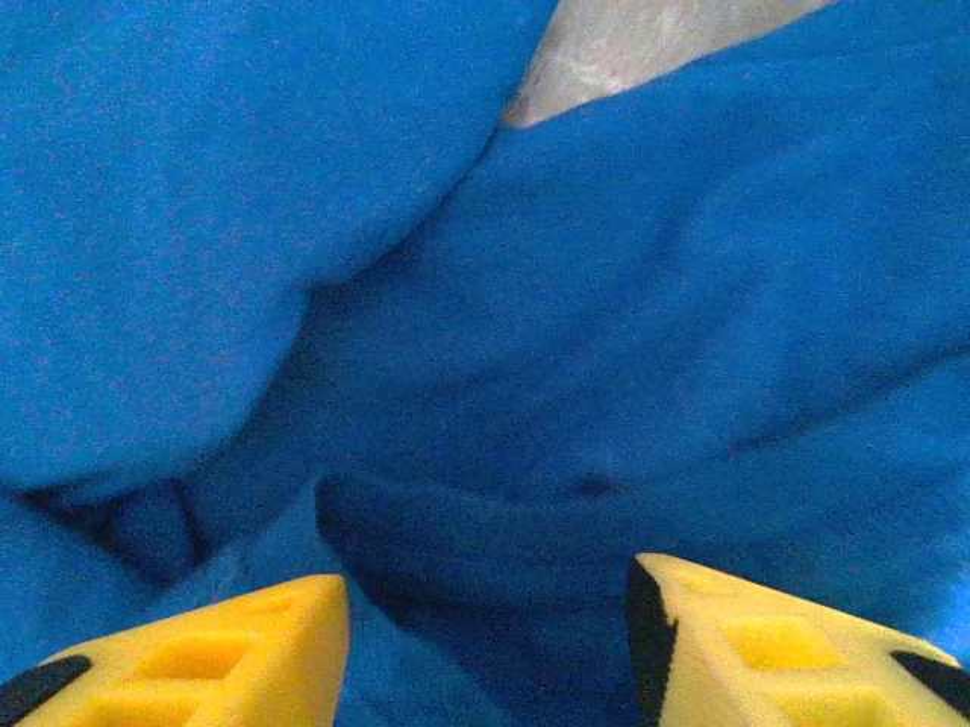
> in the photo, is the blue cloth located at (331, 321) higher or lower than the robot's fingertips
Higher.
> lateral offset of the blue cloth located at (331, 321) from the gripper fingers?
Left by 3.4 cm.
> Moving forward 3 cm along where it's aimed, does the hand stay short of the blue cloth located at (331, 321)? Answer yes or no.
Yes.
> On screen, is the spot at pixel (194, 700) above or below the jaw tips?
Below.
